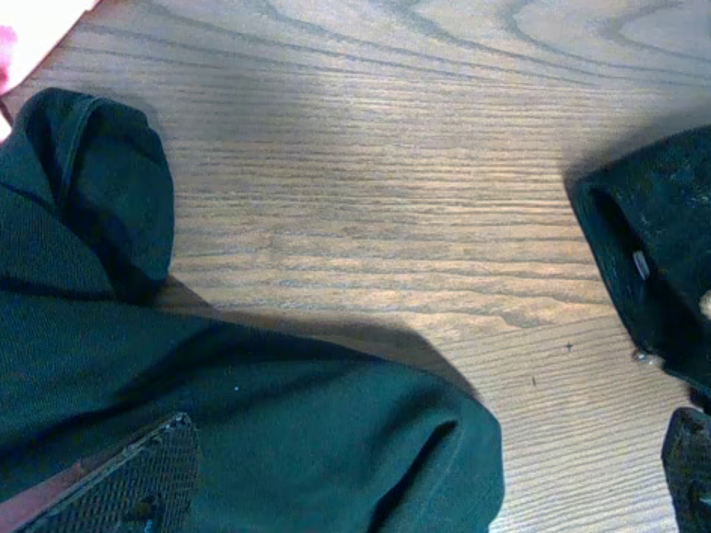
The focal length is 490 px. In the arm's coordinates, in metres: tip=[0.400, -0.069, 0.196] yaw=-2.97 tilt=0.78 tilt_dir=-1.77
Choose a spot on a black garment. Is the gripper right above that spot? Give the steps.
Black garment: at (351, 447)
Going straight down, the gripper lands at: (309, 409)
Offset right in the image ≈ 0.022 m
Offset up in the image ≈ -0.018 m
Image right, in the arm's axes = (cos(yaw), sin(yaw)) = (cos(-2.97), sin(-2.97)) = (-0.985, -0.171)
Image up, in the arm's axes = (-sin(yaw), cos(yaw)) = (0.171, -0.985)
Move = offset right × image right + offset up × image up = 0.022 × (-0.985, -0.171) + (-0.018) × (0.171, -0.985) = (-0.025, 0.014) m
Goal = tip + move = (0.400, -0.069) + (-0.025, 0.014) = (0.375, -0.055) m
Length of the move = √((-0.025)² + 0.014²) = 0.029 m
Lined up (within 0.02 m)? 0.029 ≥ 0.02, so no
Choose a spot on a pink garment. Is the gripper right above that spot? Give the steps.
Pink garment: at (0, 27)
Going straight down, the gripper lands at: (309, 409)
Offset right in the image ≈ -0.174 m
Offset up in the image ≈ 0.197 m
Image right, in the arm's axes = (cos(yaw), sin(yaw)) = (cos(-2.97), sin(-2.97)) = (-0.985, -0.171)
Image up, in the arm's axes = (-sin(yaw), cos(yaw)) = (0.171, -0.985)
Move = offset right × image right + offset up × image up = -0.174 × (-0.985, -0.171) + 0.197 × (0.171, -0.985) = (0.205, -0.164) m
Goal = tip + move = (0.400, -0.069) + (0.205, -0.164) = (0.605, -0.233) m
Length of the move = √(0.205² + (-0.164)²) = 0.263 m
Lined up (within 0.02 m)? 0.263 ≥ 0.02, so no
